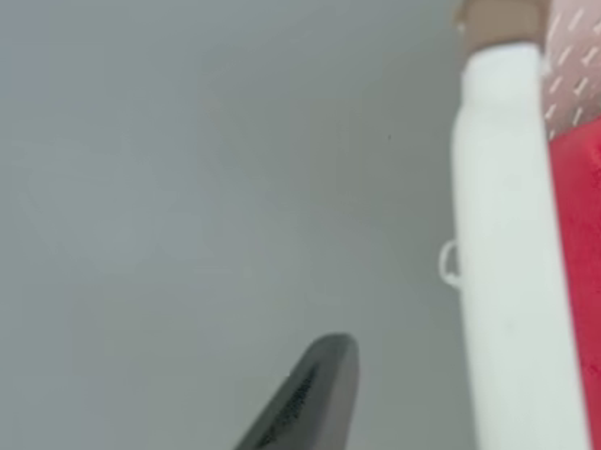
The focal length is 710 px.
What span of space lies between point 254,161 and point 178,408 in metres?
0.084

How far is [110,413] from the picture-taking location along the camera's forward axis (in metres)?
0.241

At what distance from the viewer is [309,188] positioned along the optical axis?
0.240 meters

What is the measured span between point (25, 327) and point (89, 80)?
0.270ft

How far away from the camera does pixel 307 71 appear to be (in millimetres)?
245

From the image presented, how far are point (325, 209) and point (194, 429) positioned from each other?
8.2 cm

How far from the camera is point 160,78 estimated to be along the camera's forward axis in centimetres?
25.3

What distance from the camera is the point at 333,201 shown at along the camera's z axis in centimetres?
23.8

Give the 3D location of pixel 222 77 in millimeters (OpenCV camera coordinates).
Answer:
(-23, -47, 250)

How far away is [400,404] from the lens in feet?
0.719

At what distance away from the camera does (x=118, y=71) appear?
0.840 ft

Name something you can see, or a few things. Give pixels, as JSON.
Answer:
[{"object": "white handle", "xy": [510, 300]}]

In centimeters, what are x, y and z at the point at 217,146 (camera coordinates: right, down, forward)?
(-2.5, -2.5, 24.8)

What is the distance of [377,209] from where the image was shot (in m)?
0.234
